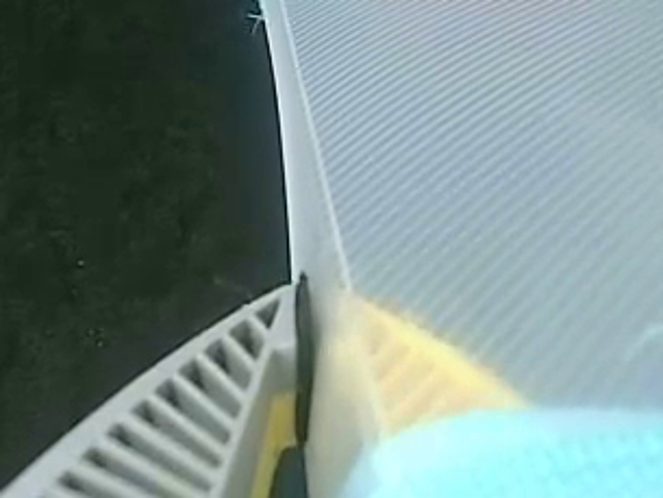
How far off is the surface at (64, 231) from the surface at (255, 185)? 4.8 cm.
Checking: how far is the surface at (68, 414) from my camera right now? 23.9 cm.
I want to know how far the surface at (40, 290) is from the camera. 24.8 cm.
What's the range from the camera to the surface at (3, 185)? 25.7 cm.
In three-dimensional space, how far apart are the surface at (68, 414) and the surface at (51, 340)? 1.8 cm.
